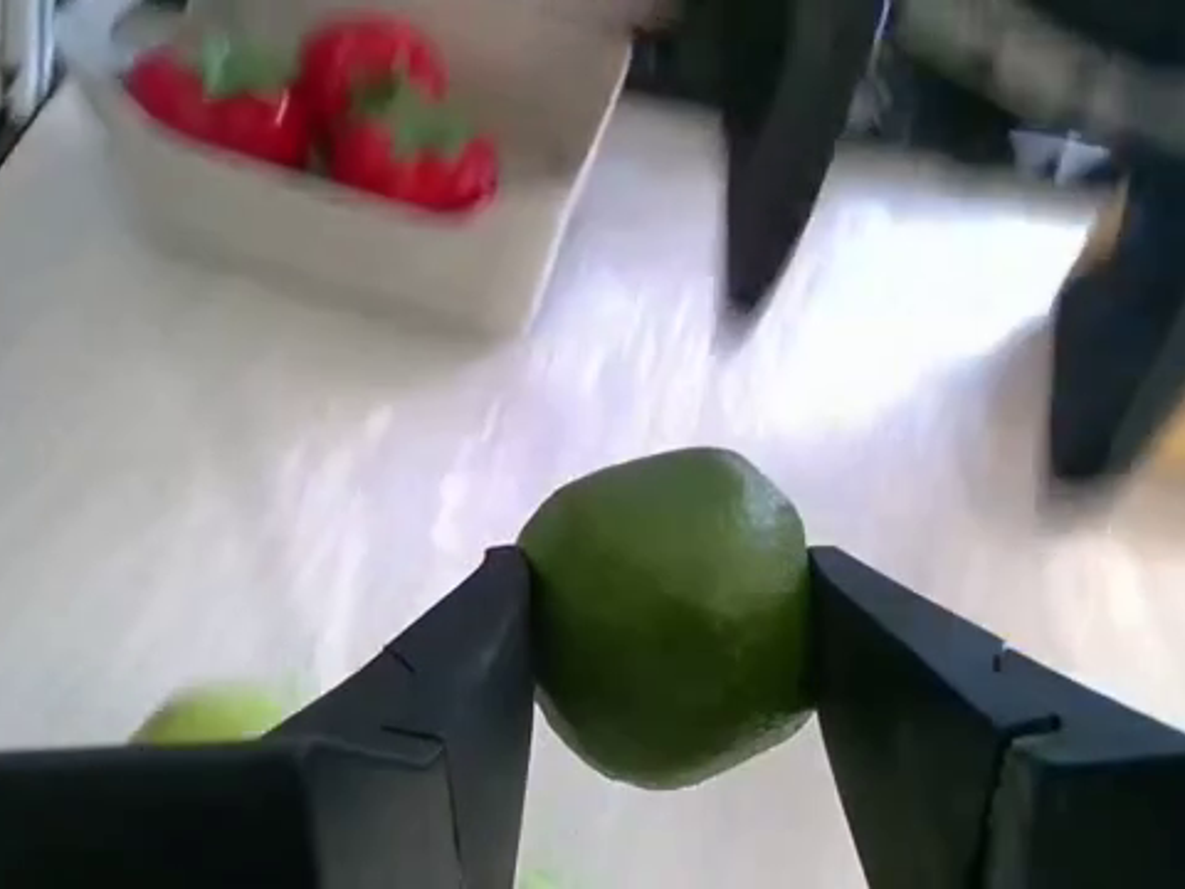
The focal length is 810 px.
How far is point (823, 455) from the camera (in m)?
0.361
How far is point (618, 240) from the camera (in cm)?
41.8
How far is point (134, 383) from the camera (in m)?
0.304
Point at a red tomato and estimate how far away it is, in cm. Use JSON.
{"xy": [369, 45], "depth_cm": 33.7}
